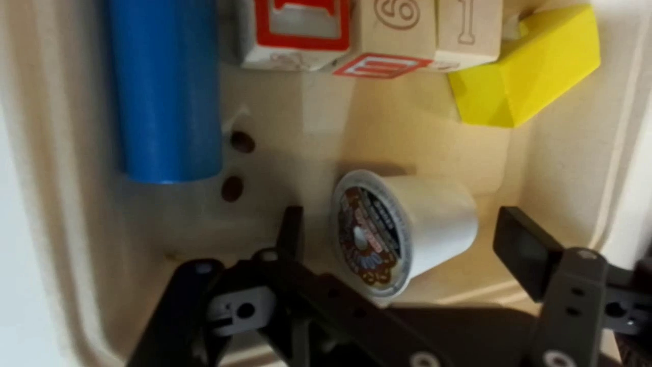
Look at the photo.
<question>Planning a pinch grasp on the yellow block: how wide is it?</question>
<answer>3.3 centimeters</answer>
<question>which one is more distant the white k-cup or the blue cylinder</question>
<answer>the white k-cup</answer>
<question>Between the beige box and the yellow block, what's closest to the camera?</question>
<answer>the yellow block</answer>
